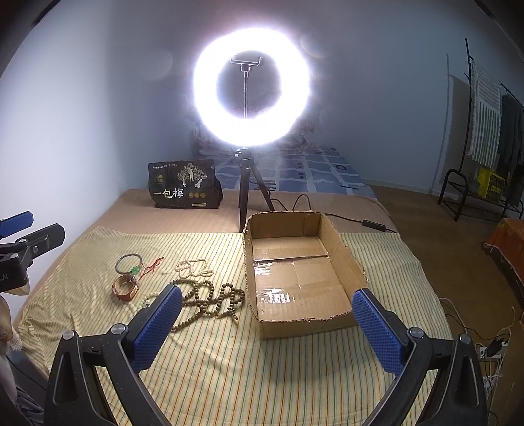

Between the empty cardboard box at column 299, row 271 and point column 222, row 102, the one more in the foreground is the empty cardboard box at column 299, row 271.
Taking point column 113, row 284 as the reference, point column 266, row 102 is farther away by 8.5 cm.
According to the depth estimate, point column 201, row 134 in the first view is 120.5 cm from the camera.
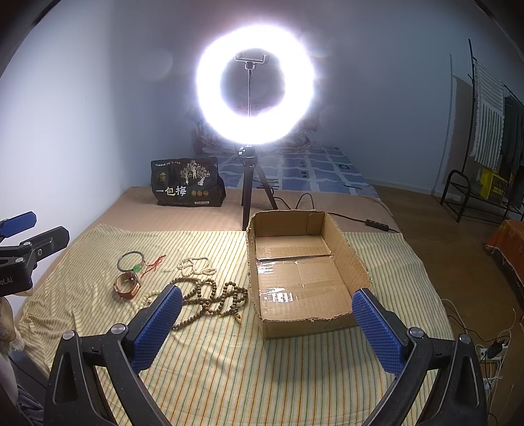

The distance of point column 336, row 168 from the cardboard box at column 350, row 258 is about 81.4 cm.
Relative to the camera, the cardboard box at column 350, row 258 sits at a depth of 32.9 cm.
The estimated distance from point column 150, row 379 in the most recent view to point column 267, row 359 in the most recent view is 17.2 cm.
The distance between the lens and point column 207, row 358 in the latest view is 22.3 cm.
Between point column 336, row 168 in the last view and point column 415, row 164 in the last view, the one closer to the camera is point column 336, row 168 in the last view.
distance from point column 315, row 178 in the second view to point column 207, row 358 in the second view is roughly 78.7 cm
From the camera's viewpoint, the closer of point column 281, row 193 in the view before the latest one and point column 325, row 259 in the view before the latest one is point column 325, row 259 in the view before the latest one.
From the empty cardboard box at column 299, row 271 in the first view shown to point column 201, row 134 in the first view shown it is 113.7 cm.
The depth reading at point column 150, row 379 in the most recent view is 17.9 cm.
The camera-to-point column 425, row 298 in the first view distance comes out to 28.3 cm.
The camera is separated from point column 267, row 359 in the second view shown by 22.4 cm.
